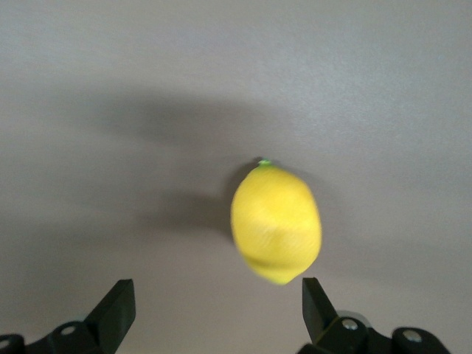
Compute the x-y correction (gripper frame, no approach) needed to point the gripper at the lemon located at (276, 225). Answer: It's 3.5 cm to the right and 2.8 cm up in the gripper's frame.
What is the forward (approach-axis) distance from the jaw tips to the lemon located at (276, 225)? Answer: 1.9 cm along the approach axis.
